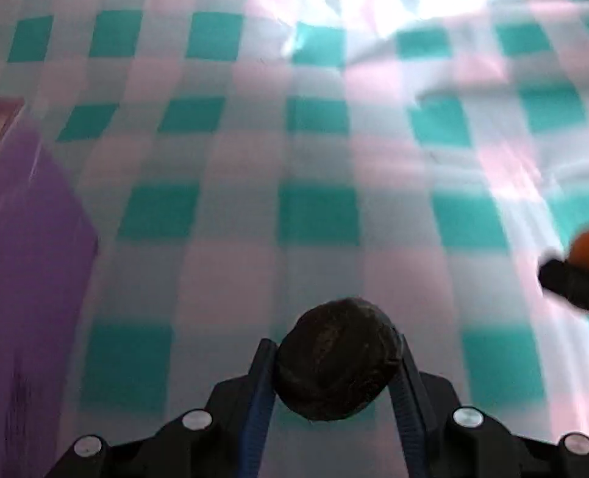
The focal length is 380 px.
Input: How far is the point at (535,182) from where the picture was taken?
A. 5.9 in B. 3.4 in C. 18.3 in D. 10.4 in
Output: D
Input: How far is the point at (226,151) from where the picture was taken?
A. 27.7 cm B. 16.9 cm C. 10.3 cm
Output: A
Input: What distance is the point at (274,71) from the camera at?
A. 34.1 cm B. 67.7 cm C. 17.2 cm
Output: A
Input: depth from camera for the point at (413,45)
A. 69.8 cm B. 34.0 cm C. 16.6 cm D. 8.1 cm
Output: B
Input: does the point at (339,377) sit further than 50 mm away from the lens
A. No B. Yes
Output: B
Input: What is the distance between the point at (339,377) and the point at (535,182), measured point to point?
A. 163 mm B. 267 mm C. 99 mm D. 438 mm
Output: B
